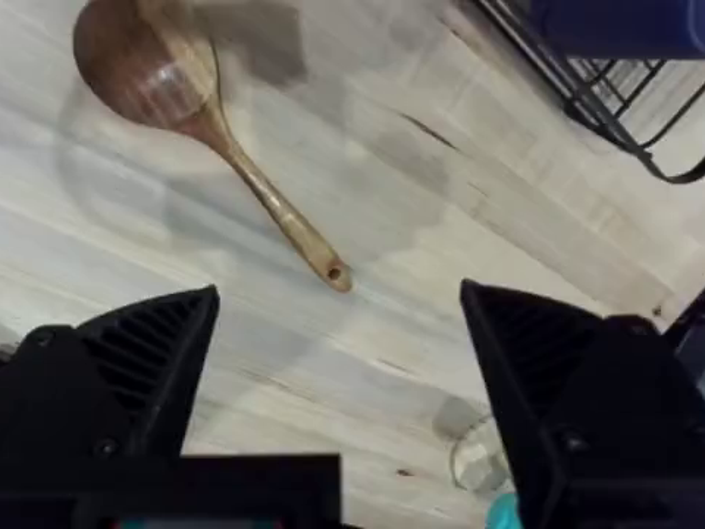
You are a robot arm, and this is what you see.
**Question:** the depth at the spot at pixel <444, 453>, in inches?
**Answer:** About 20.6in.

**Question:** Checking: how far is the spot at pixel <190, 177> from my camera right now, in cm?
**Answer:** About 33.8cm.

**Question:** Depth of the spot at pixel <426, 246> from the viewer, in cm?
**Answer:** About 41.4cm.

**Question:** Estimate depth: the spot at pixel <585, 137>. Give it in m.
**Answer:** About 0.412m.

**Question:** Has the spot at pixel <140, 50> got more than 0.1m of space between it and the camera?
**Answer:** Yes.

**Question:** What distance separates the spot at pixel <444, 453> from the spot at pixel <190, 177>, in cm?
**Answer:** About 35.7cm.

